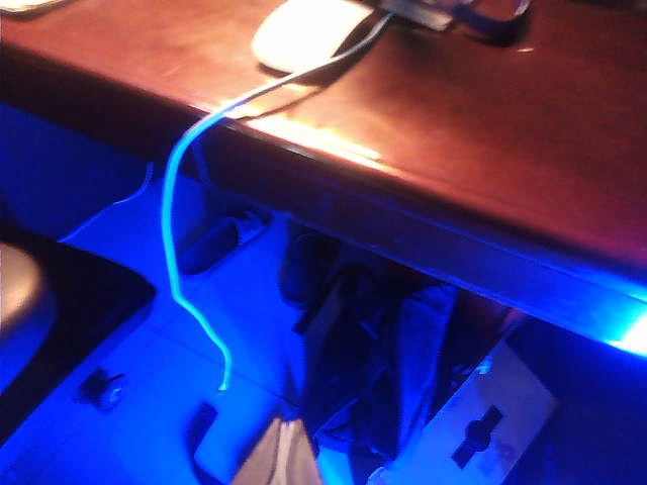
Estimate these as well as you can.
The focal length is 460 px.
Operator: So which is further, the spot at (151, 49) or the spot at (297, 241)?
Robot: The spot at (297, 241)
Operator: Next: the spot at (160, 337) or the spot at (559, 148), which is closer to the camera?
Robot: The spot at (559, 148)
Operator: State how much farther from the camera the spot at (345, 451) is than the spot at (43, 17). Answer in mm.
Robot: 517 mm
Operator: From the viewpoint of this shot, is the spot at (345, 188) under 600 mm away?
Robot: Yes
